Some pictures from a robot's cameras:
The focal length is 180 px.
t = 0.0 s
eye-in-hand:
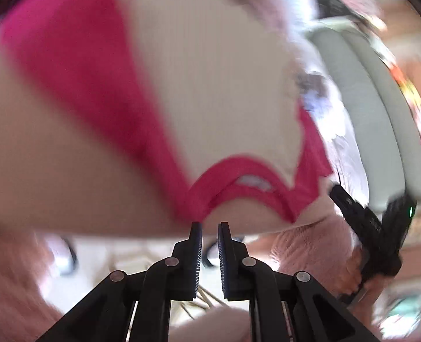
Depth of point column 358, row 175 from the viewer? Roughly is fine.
Point column 358, row 175 sits about 621 millimeters away.

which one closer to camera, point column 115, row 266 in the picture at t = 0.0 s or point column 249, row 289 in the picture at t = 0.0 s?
Point column 249, row 289 in the picture at t = 0.0 s is closer.

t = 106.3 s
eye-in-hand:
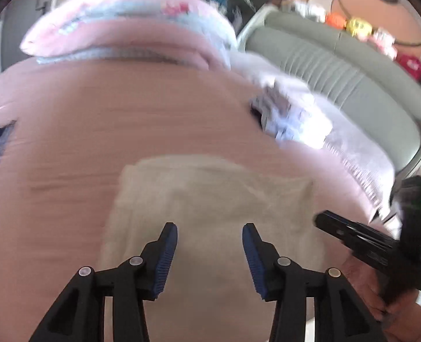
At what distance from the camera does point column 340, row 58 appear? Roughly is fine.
Depth: 669 millimeters.

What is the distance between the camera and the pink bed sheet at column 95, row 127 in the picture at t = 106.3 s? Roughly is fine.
About 294 millimeters from the camera.

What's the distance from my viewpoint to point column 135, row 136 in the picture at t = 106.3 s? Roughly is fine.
Point column 135, row 136 in the picture at t = 106.3 s sits about 306 millimeters away.

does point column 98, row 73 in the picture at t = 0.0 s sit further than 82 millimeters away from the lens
Yes

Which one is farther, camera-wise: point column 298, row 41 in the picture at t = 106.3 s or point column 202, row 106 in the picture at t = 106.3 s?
Probably point column 298, row 41 in the picture at t = 106.3 s.

